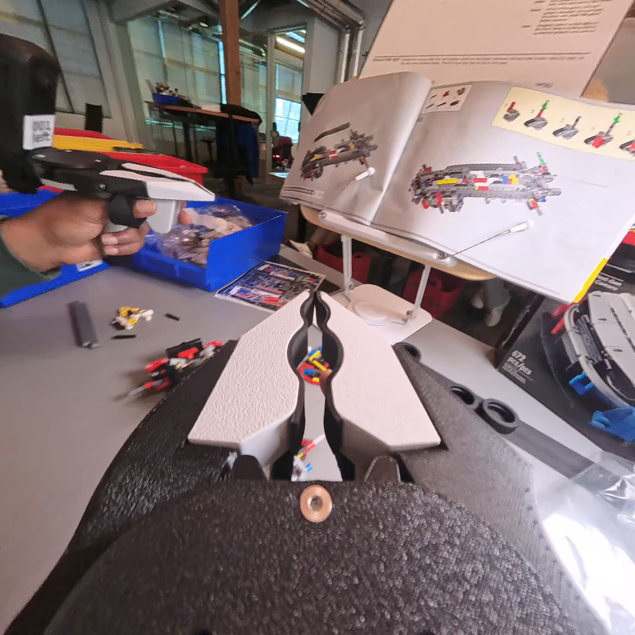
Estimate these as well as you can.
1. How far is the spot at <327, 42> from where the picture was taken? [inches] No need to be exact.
164
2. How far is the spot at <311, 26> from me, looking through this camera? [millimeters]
3952
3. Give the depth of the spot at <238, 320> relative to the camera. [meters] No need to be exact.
0.44
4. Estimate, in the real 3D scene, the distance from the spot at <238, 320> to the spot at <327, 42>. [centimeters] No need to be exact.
569
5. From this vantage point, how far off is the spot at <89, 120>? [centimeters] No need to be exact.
351
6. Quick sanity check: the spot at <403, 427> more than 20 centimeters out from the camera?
no
